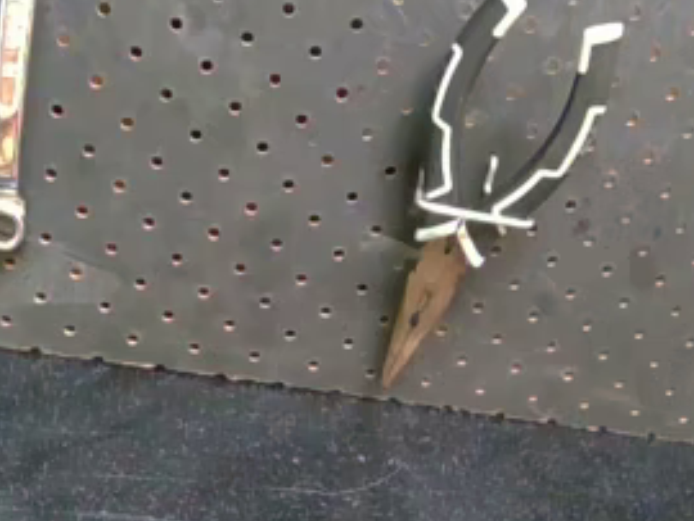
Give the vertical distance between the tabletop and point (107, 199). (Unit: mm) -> It's 70 mm up.
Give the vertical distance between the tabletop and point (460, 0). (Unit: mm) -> Its height is 171 mm.
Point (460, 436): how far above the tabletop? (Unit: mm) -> Its height is 0 mm.
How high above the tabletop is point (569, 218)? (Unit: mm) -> It's 98 mm up.
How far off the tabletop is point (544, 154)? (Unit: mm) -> Its height is 123 mm.
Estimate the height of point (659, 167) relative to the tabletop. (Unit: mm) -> Its height is 126 mm.
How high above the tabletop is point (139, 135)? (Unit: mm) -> It's 98 mm up.
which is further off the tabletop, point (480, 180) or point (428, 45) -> It's point (428, 45).
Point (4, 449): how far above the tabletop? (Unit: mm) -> It's 0 mm up.
